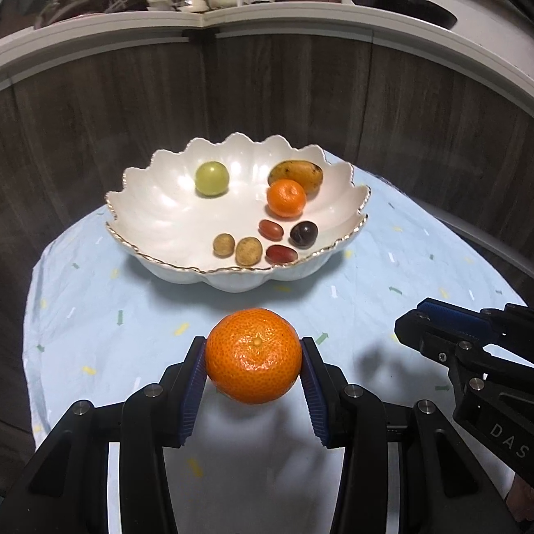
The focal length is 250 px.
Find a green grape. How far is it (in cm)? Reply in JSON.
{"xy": [211, 178], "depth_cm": 30.3}
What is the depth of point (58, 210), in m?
0.315
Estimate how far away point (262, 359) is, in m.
0.095
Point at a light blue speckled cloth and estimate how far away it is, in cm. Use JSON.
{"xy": [106, 327], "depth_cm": 20.0}
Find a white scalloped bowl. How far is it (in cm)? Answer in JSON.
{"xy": [165, 225], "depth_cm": 28.5}
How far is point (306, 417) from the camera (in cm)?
15.6
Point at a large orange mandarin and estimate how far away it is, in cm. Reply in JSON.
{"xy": [252, 347], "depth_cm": 9.7}
